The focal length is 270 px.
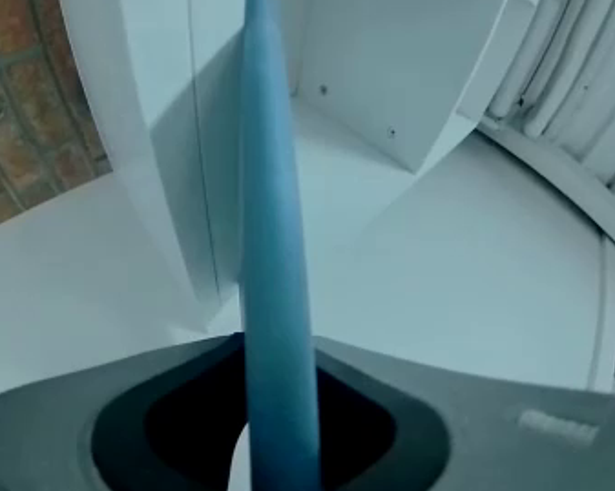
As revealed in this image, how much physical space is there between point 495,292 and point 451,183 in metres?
0.428

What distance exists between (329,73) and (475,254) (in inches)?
27.74

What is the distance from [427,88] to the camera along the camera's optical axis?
0.280 metres

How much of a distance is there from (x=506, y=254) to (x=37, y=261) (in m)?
1.107

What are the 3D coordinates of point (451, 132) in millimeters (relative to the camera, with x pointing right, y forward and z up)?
(286, 484, 210)

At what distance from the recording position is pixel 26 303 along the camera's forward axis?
187 mm

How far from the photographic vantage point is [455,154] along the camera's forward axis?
1.084m

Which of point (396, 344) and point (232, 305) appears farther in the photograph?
point (396, 344)

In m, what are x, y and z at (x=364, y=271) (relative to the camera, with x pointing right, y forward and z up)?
(0.140, 0.689, -0.064)

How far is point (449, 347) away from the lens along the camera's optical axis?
24.51 inches

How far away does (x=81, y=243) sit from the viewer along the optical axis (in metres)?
0.233

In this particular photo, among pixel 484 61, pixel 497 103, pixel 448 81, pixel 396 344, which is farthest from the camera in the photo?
pixel 497 103

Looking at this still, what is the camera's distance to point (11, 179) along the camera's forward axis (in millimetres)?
233

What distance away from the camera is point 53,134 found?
0.240 meters

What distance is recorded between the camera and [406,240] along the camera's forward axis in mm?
770

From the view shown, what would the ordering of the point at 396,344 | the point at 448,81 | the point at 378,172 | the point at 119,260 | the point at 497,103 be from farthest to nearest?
the point at 497,103 > the point at 396,344 > the point at 378,172 > the point at 448,81 > the point at 119,260

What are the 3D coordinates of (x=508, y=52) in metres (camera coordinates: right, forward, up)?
(0.393, 0.389, 0.341)

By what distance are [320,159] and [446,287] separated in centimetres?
55.2

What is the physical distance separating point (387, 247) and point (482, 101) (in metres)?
0.420

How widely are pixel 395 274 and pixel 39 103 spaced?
0.766m

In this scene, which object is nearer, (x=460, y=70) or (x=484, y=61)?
(x=460, y=70)

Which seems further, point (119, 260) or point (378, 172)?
point (378, 172)

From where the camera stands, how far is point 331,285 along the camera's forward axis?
25.53 inches
